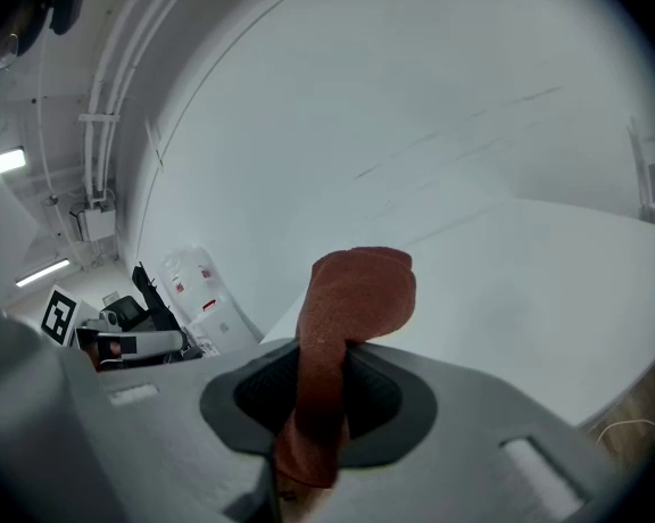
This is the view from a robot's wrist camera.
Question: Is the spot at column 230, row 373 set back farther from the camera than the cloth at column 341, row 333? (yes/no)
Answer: no

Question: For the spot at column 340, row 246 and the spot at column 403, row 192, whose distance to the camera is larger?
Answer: spot at column 340, row 246

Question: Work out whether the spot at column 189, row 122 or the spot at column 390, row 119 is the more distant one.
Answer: spot at column 189, row 122

